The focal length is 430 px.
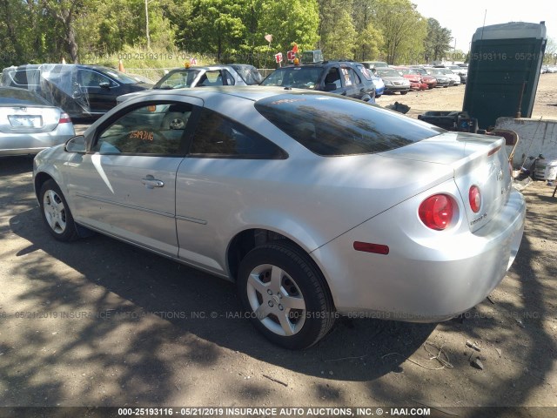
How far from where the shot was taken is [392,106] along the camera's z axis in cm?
867

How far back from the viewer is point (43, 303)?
337cm

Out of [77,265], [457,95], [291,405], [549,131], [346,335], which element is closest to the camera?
[291,405]

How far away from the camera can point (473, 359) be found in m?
2.71

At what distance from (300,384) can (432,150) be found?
1.63 meters

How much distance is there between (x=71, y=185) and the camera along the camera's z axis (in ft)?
13.2

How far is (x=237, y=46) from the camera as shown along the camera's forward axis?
4288 centimetres

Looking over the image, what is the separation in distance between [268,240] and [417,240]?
1.02 metres

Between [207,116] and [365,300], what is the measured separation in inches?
65.9

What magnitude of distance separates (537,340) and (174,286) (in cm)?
273

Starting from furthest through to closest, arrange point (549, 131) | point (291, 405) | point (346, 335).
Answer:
point (549, 131), point (346, 335), point (291, 405)

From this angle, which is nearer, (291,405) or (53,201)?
(291,405)

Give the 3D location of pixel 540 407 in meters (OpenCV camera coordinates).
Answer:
(1.42, 1.07, 2.33)

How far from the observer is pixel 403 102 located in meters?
20.6

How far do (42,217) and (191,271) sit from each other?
6.65ft

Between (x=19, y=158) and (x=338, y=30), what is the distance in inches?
1955

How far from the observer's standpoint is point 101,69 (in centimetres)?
1220

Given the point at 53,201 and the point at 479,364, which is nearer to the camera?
the point at 479,364

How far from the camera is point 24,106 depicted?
704 centimetres

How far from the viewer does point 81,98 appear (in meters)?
11.8

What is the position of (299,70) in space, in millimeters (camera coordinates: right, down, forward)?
(531, -3435, 10680)

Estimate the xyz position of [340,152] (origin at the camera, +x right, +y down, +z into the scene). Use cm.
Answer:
(37, -33, 255)

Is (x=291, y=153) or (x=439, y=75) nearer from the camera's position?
(x=291, y=153)
